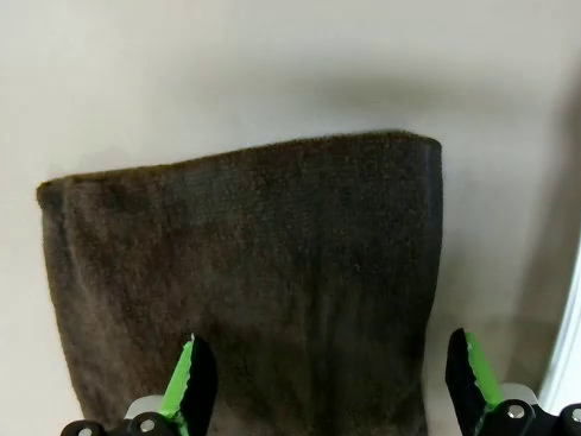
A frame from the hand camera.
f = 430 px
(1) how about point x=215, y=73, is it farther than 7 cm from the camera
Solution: Yes.
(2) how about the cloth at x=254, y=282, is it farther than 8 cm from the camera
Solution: Yes.
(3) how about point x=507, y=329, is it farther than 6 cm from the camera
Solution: Yes.
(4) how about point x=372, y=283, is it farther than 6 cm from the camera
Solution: Yes.
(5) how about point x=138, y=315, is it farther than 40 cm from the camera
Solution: No.
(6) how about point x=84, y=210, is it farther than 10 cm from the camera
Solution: Yes.
